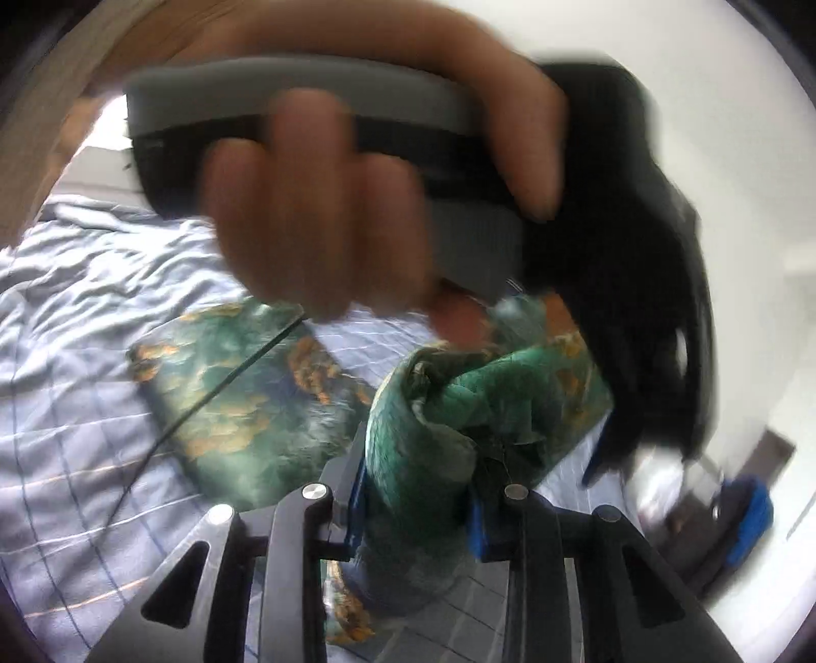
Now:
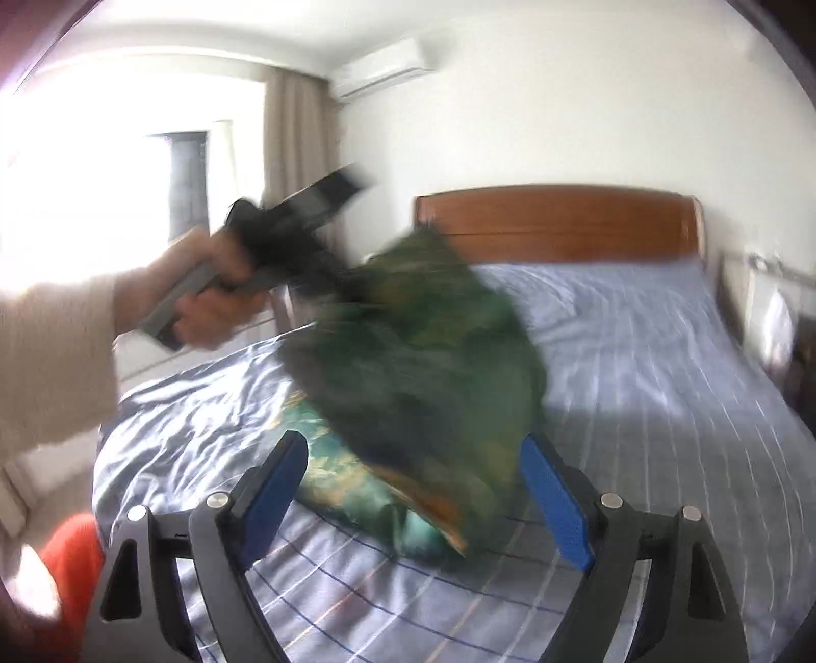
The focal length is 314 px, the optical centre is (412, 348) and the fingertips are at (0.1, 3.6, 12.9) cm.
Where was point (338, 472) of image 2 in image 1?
[219, 422]
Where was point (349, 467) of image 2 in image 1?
[232, 422]
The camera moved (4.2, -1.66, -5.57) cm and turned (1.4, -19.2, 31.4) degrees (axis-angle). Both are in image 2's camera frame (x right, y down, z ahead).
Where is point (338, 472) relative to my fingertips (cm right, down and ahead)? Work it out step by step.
Same point in image 1: (219, 422)
Lens distortion: too large to triangulate
Depth by eye ≈ 28.5 cm
Right of the camera ≈ -7.3 cm
Down from the camera ≈ 12.2 cm
From the fingertips = (right, down, depth) - fingertips = (-7.3, 12.2, 28.5) - (0.1, 3.6, 12.9) = (-7.4, 8.6, 15.6) cm
Is that point where the fingertips would close? no
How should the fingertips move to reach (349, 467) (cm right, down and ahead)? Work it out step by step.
Same point in image 1: (232, 422)
Lens distortion: too large to triangulate
Depth by eye ≈ 28.8 cm
Right of the camera ≈ -6.3 cm
Down from the camera ≈ 11.7 cm
From the fingertips = (right, down, depth) - fingertips = (-6.3, 11.7, 28.8) - (0.1, 3.6, 12.9) = (-6.4, 8.1, 15.9) cm
Is that point where the fingertips would close? no
